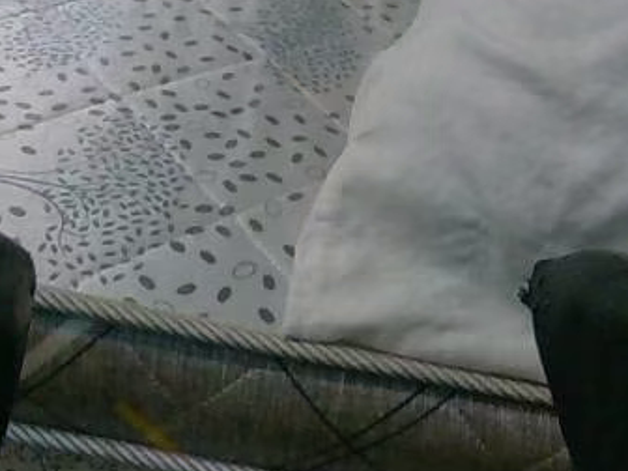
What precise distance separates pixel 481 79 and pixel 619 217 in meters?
0.07

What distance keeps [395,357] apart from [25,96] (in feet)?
0.77

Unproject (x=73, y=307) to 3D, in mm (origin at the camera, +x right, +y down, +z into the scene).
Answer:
(-99, 30, 305)

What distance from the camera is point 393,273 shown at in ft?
1.04

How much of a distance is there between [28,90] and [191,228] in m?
0.13

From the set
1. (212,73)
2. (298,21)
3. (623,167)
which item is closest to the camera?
(623,167)

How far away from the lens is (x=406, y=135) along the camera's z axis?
0.32m

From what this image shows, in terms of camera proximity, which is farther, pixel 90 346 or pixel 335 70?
pixel 335 70

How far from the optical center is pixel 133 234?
33.6 centimetres

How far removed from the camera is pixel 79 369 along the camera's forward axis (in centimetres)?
31.2

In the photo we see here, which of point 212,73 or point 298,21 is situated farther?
point 298,21

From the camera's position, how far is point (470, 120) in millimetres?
310

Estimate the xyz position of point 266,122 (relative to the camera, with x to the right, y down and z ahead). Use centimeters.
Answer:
(-2.6, -6.0, 40.6)

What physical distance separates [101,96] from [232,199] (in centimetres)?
10.0

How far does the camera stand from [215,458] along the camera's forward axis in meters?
0.33

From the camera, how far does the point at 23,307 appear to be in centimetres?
9.3

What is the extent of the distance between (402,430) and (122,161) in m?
0.18

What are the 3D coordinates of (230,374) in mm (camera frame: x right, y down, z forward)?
(-35, 57, 312)

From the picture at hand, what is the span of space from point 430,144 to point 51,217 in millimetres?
169

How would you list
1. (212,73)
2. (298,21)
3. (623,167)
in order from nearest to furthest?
(623,167), (212,73), (298,21)

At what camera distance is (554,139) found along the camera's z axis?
0.30 m

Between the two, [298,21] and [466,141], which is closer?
[466,141]

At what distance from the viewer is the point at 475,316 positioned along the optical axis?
1.028 feet
